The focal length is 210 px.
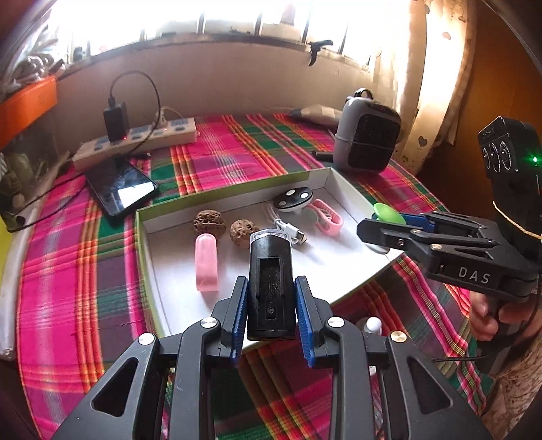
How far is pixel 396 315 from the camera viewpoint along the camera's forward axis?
173 millimetres

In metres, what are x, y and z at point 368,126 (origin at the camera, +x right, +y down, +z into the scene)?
(0.150, -0.160, 0.269)

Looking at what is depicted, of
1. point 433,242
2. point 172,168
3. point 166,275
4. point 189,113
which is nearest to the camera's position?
point 433,242

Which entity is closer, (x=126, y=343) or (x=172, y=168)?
(x=126, y=343)

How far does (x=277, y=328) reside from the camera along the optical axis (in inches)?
3.89

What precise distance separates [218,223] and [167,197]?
9.6 centimetres

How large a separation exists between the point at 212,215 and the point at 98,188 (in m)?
0.199

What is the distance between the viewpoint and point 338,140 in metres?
0.303

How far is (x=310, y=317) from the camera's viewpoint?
0.083 meters

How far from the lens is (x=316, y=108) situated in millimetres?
458

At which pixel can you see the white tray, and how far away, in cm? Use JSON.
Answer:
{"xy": [342, 183], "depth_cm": 25.6}

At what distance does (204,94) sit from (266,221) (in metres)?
0.396

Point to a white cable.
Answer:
(288, 232)

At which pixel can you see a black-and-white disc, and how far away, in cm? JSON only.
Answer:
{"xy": [293, 200], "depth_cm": 22.8}

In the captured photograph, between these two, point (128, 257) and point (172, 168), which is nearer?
point (128, 257)

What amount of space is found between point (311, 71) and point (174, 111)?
394 millimetres

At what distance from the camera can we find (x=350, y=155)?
303mm

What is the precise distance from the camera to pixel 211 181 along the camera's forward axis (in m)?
0.264

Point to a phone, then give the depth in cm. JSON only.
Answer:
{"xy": [122, 190], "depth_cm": 21.9}

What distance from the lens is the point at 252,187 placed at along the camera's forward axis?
8.75 inches

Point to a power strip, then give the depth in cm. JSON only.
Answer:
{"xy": [136, 146], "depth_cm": 28.6}

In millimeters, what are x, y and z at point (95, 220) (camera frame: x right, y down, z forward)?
(-219, -12, 191)

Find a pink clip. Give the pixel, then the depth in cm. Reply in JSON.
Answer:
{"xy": [207, 267], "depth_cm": 15.6}
